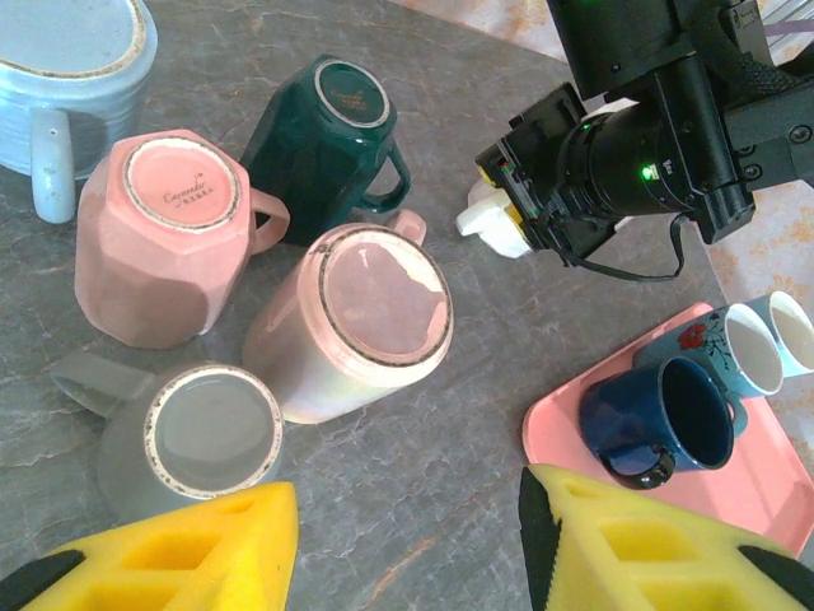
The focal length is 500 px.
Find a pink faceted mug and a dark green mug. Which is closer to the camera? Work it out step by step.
Pink faceted mug: pixel (168, 236), depth ≈ 20.5 cm
Dark green mug: pixel (321, 143), depth ≈ 27.9 cm
Comparison: 20.5 < 27.9
Answer: pink faceted mug
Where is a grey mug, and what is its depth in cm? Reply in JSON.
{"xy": [193, 433], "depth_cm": 19.1}
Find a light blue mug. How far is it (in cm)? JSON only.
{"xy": [78, 57], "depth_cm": 24.1}
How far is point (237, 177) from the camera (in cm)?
22.8
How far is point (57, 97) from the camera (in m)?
0.232
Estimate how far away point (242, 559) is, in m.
0.064
